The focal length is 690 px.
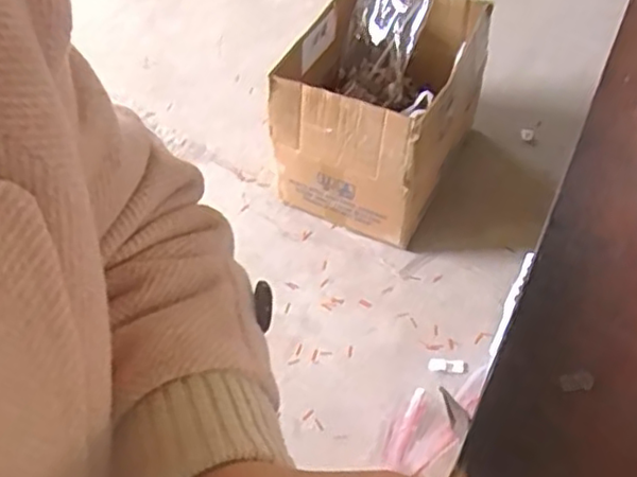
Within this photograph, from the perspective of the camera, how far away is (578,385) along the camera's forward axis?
363 mm

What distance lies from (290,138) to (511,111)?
58.9 centimetres

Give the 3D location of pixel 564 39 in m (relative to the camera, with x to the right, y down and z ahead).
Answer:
(0.613, -0.497, 1.666)

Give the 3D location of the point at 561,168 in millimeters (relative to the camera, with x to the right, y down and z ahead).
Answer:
(494, -144, 1367)

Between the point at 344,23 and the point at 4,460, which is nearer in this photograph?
the point at 4,460

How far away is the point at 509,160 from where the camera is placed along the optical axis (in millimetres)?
1430

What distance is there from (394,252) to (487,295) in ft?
0.627

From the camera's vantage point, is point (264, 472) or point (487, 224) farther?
point (487, 224)

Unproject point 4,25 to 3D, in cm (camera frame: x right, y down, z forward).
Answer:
(-9.7, -6.6, 22.1)

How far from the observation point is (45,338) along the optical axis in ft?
0.788

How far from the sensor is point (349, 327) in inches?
47.15

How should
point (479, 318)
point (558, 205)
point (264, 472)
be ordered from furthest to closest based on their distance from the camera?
point (479, 318)
point (558, 205)
point (264, 472)

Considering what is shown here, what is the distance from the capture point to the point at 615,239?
40.5 cm

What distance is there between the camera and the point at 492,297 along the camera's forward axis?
46.79 inches

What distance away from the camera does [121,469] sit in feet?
0.885

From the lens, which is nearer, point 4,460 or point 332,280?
point 4,460

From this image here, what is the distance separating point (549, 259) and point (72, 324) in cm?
27.0

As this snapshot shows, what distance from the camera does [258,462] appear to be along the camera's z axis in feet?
0.839

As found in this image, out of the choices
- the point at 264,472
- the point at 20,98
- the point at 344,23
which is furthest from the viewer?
the point at 344,23

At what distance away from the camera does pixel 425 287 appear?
4.012 feet

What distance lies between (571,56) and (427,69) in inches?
19.68

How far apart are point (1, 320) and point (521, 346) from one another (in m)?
0.260

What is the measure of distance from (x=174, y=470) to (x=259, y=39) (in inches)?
59.95
